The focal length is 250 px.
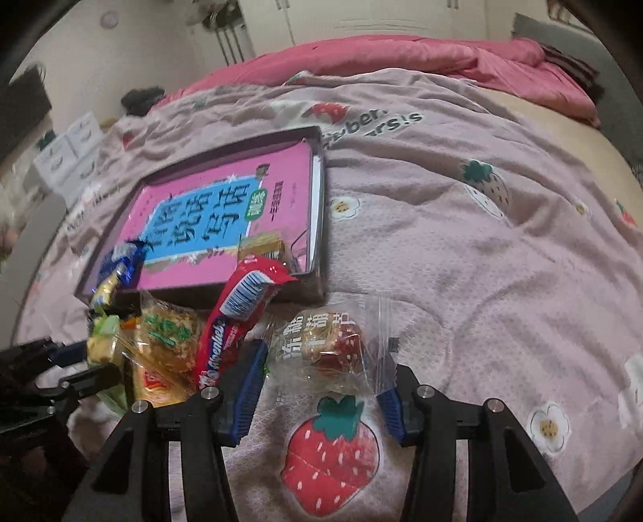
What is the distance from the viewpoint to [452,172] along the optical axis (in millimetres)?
205

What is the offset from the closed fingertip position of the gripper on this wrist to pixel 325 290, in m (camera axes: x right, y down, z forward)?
(0.004, -0.030, 0.043)

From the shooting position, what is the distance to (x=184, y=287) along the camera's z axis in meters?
0.16

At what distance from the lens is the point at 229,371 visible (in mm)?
90

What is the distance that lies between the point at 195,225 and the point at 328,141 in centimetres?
19.4

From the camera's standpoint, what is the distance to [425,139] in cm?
22.3

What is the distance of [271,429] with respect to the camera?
0.409 feet

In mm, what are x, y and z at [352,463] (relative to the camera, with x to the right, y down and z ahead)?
(16, 87, 93)

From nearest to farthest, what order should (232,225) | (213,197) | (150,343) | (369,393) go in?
1. (369,393)
2. (150,343)
3. (232,225)
4. (213,197)

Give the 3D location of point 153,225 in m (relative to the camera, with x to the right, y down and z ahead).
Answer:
(-0.215, -0.072, 0.264)

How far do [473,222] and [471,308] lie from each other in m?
0.08

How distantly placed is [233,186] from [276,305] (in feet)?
0.58

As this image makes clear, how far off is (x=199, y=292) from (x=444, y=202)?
0.720ft

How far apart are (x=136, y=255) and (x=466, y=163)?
1.179 ft

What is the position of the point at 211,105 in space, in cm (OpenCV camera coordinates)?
(-26.2, -43.2, 45.0)

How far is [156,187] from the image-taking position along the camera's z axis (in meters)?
0.32

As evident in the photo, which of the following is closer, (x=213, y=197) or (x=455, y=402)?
(x=455, y=402)

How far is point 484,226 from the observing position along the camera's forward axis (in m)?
0.17

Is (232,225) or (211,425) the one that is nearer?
(211,425)

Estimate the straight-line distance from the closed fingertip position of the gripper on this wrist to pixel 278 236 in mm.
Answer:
85

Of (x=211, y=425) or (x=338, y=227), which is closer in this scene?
(x=211, y=425)

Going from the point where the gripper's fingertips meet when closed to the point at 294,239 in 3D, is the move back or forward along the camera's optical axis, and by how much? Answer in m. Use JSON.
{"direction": "forward", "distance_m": 0.072}

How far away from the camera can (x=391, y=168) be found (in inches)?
8.92

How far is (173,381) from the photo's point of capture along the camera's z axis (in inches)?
5.32

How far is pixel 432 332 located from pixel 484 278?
0.196 ft

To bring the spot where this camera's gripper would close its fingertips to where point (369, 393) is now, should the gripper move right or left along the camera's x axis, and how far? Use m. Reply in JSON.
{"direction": "right", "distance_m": 0.023}

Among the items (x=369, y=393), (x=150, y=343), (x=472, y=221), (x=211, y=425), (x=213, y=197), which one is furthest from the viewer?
(x=213, y=197)
